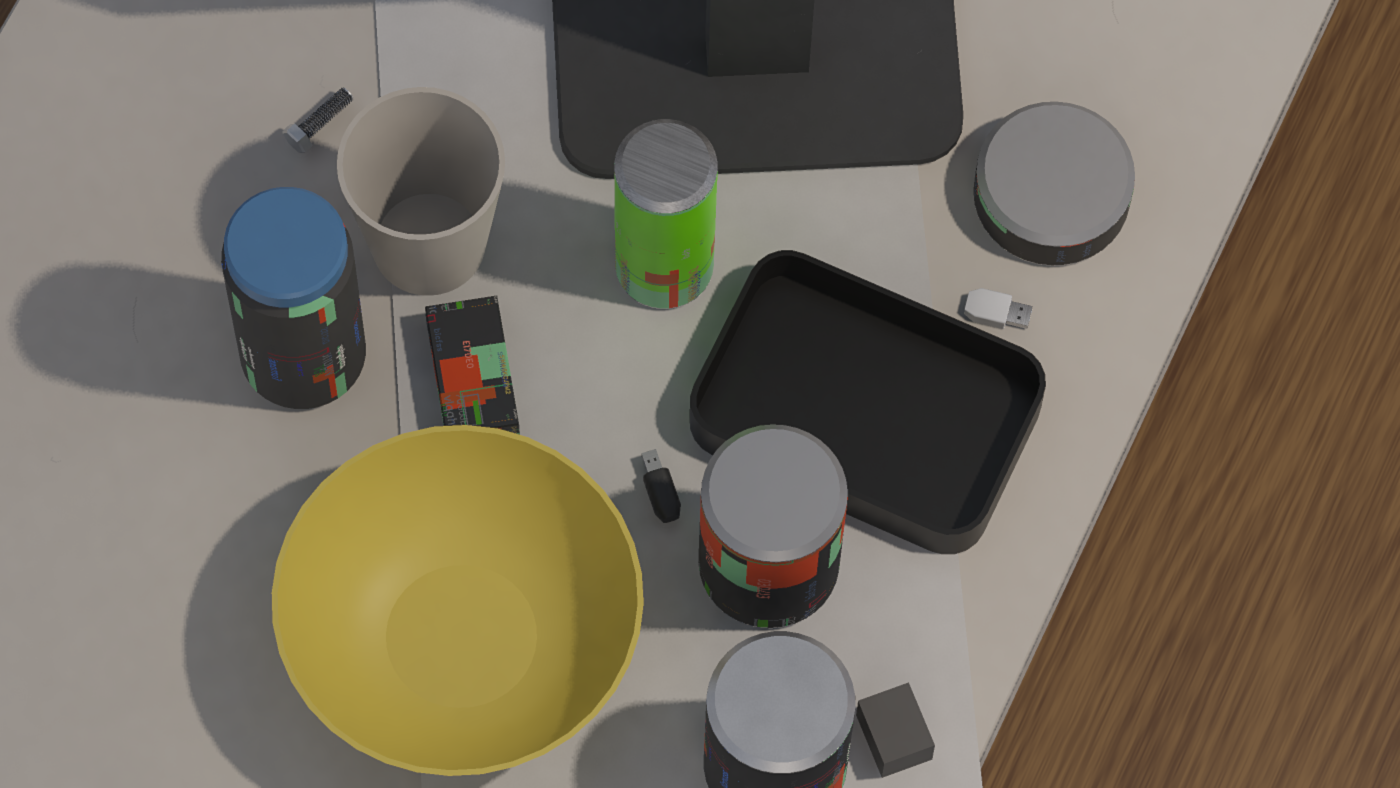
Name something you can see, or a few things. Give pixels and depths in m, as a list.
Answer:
- tray (874,395): 2.575 m
- bolt (316,121): 2.624 m

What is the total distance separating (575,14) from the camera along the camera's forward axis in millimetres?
2649

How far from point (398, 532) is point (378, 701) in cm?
9.2

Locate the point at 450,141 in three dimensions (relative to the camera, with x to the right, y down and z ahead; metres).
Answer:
(-0.132, -0.134, 2.564)

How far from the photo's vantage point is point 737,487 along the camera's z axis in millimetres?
2440

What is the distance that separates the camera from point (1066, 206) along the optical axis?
2585 millimetres

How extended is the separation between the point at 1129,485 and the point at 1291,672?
6.63 inches

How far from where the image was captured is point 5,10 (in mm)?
3395

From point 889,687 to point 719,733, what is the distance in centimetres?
15.3

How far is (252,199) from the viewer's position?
8.049ft

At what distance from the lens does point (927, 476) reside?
2558 millimetres

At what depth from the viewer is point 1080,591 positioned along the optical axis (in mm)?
3245

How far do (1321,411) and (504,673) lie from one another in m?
0.951

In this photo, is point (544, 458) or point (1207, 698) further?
point (1207, 698)

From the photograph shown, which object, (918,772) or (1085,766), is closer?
(918,772)

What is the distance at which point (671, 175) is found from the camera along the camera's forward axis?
97.55 inches

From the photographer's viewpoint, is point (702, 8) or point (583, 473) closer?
point (583, 473)

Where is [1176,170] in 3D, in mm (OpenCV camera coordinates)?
(259, -121, 2632)
